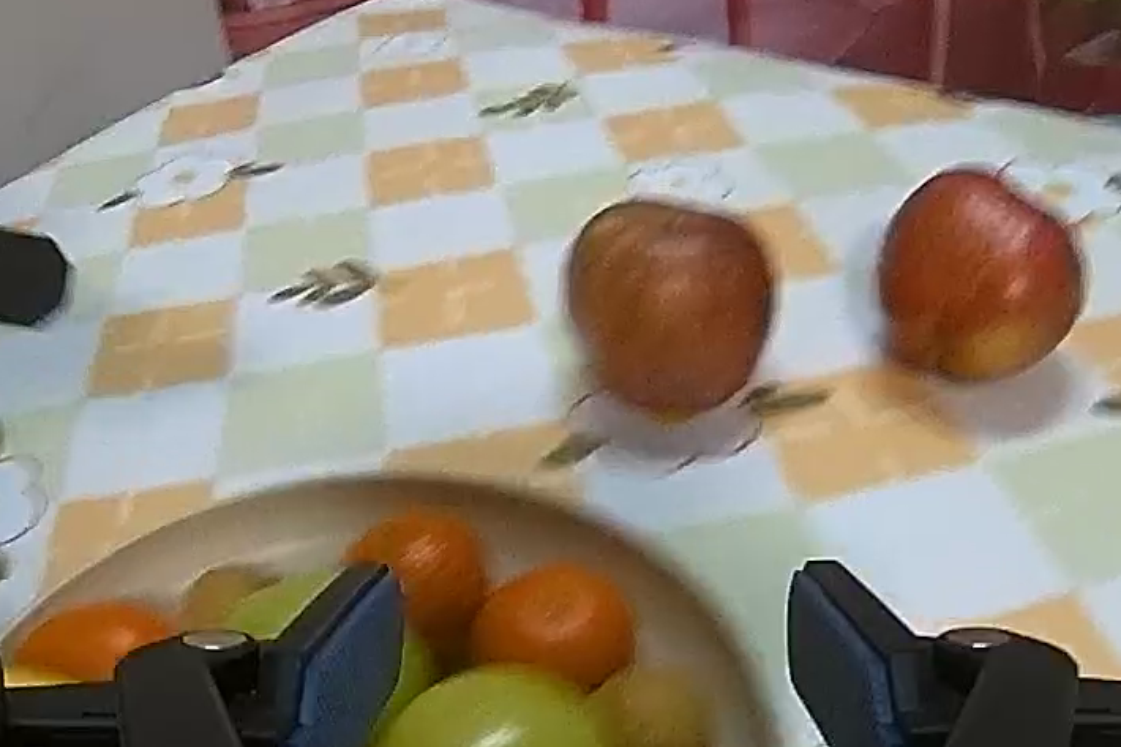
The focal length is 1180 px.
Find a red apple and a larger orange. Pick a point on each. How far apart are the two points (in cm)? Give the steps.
Red apple: at (976, 269), depth: about 32.4 cm
Larger orange: at (564, 618), depth: about 25.1 cm
Gap across the image: about 14.0 cm
Depth gap = 32.4 - 25.1 = 7.3 cm
Total distance = sqrt(gap across the image^2 + depth gap^2) = sqrt(14.0^2 + 7.3^2) = 15.8 cm
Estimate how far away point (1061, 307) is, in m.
0.322
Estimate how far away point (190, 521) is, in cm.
29.7
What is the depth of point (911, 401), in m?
0.349
